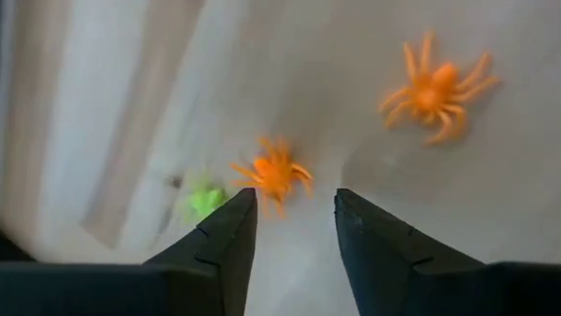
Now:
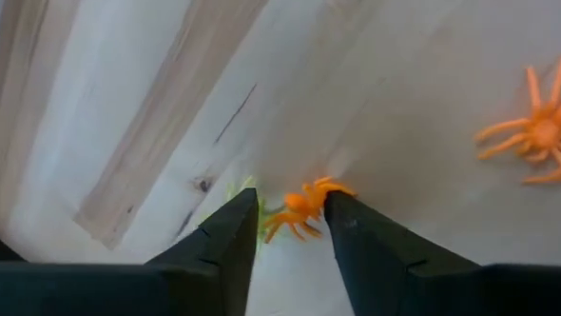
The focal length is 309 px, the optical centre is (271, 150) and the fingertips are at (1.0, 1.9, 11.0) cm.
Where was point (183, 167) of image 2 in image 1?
[159, 169]
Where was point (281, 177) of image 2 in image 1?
[235, 164]
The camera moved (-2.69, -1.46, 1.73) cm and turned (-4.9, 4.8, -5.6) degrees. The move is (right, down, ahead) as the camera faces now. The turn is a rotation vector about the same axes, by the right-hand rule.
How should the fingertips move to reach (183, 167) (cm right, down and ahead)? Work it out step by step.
Match in image 1: (159, 169)
Lens distortion: small
Corrected for the turn = (159, 169) rotated by (4.9, -4.8, 5.6) degrees = (129, 130)
Disparity in x = 129 − 183 = -54 px
Pixels from centre = 129 − 271 = -142 px
Depth = (focal length × move right − pixels from centre × move ahead) ÷ disparity = (309 × (-2.69) − (-142) × 1.73) ÷ (-54) = (-831.21 − (-245.66)) ÷ (-54) = -585.55 ÷ (-54) = 10.8 cm
Right of the camera = (x − centre x) × depth ÷ focal length = (183 − 271) × 10.8 ÷ 309 = -3.1 cm
Down from the camera = (y − centre y) × depth ÷ focal length = (167 − 150) × 10.8 ÷ 309 = 0.6 cm
From the fingertips = (right, down, depth) − fingertips = (-3.1, 0.6, 10.8) − (1.0, 1.9, 11.0) = (-4.1, -1.3, -0.2) cm
Would closing now pinch that exact spot? maybe
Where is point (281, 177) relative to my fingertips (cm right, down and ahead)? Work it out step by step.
Match in image 1: (235, 164)
Lens distortion: small
Corrected for the turn = (235, 164) rotated by (4.9, -4.8, 5.6) degrees = (209, 133)
Disparity in x = 209 − 281 = -72 px
Pixels from centre = 209 − 271 = -62 px
Depth = (focal length × move right − pixels from centre × move ahead) ÷ disparity = (309 × (-2.69) − (-62) × 1.73) ÷ (-72) = (-831.21 − (-107.26)) ÷ (-72) = -723.95 ÷ (-72) = 10.1 cm
Right of the camera = (x − centre x) × depth ÷ focal length = (281 − 271) × 10.1 ÷ 309 = 0.3 cm
Down from the camera = (y − centre y) × depth ÷ focal length = (177 − 150) × 10.1 ÷ 309 = 0.9 cm
From the fingertips = (right, down, depth) − fingertips = (0.3, 0.9, 10.1) − (1.0, 1.9, 11.0) = (-0.7, -1.0, -0.9) cm
Would closing now pinch that exact spot? maybe
